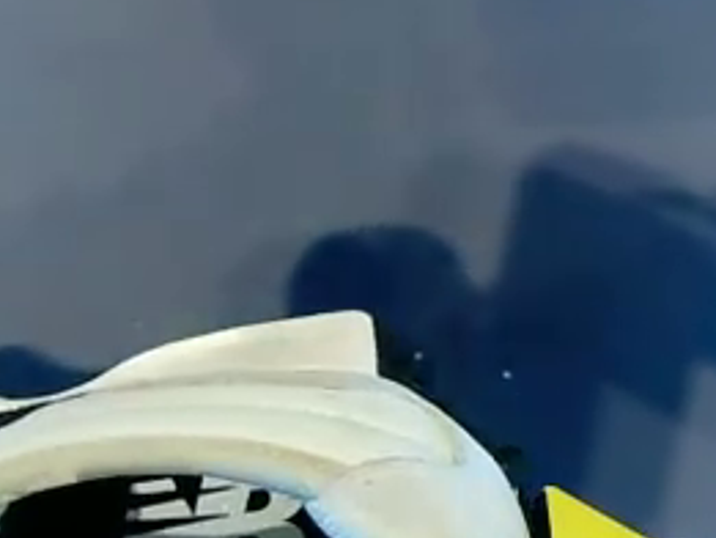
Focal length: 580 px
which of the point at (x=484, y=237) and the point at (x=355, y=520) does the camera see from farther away The point at (x=484, y=237)
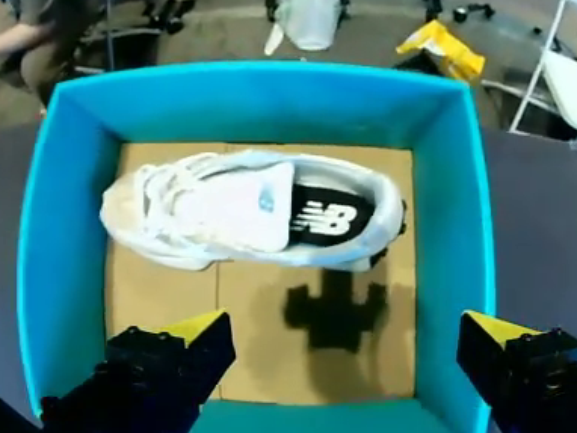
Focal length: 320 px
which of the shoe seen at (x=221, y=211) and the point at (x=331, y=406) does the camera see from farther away The point at (x=331, y=406)
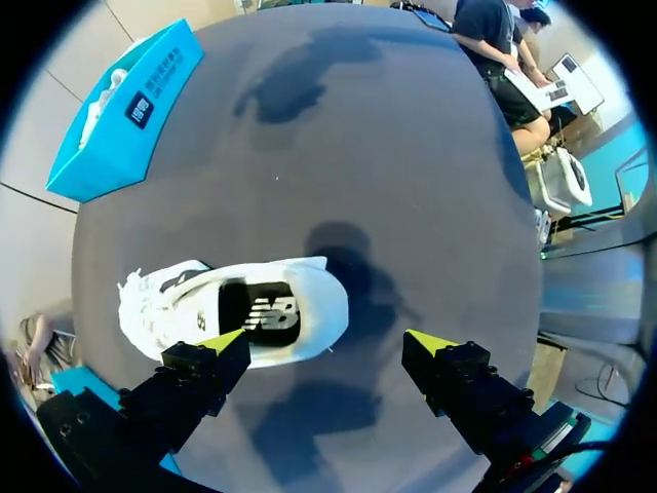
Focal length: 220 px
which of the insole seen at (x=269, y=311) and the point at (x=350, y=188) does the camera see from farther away The point at (x=350, y=188)
